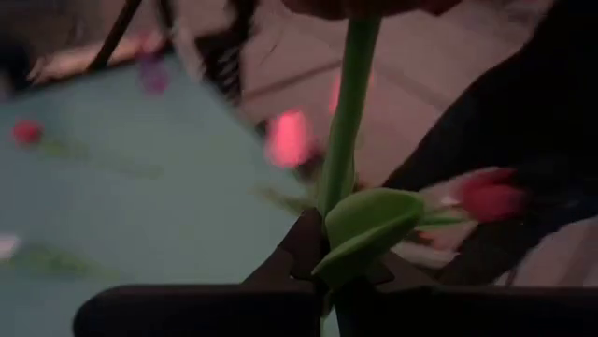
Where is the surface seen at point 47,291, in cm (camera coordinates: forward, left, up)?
(44.9, 38.1, -18.0)

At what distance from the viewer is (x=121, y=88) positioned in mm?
758

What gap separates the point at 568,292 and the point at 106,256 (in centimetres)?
58.7

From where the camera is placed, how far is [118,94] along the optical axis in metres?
0.744

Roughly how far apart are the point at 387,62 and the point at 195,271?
2594mm

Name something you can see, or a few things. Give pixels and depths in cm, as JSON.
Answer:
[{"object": "leaf", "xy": [366, 225], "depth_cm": 7.1}]

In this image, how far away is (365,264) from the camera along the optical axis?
0.065 m

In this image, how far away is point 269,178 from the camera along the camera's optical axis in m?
0.625

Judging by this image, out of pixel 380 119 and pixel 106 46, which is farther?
pixel 380 119

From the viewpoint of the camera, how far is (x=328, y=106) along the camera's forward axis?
2150mm

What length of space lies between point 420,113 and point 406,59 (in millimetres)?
764

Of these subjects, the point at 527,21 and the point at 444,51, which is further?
the point at 527,21

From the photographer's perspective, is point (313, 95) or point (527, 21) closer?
point (313, 95)

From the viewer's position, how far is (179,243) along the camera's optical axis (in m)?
0.520

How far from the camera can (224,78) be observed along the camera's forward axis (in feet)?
3.323

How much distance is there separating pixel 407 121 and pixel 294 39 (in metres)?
1.311

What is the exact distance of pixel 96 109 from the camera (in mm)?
699

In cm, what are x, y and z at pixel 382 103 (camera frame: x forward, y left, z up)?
(225.5, -60.9, 50.6)
